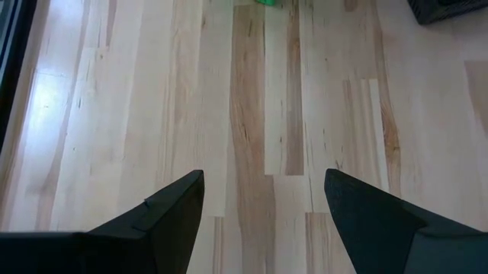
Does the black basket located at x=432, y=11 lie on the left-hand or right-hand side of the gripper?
right

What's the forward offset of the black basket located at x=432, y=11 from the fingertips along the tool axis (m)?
0.203

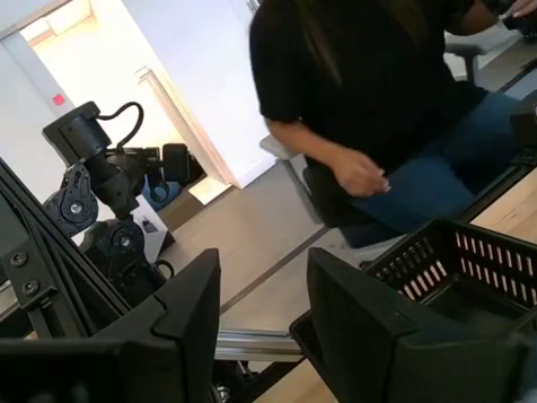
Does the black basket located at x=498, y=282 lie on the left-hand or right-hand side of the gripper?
right

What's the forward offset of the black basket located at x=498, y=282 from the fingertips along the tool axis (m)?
0.130

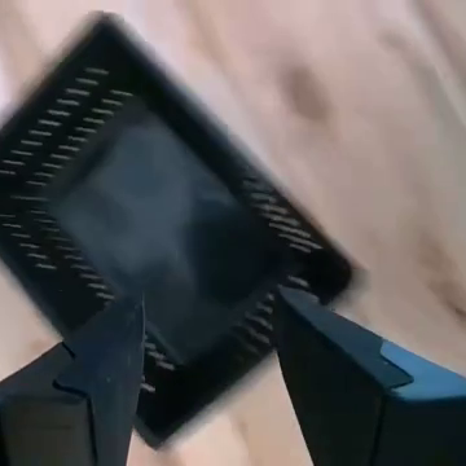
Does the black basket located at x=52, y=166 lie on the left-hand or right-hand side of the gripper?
left

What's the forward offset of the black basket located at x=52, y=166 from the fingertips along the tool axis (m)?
0.157

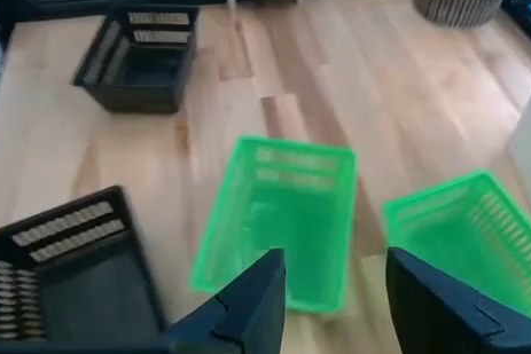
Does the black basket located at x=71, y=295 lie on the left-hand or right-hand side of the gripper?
left

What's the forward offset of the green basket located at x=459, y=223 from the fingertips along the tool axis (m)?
0.246

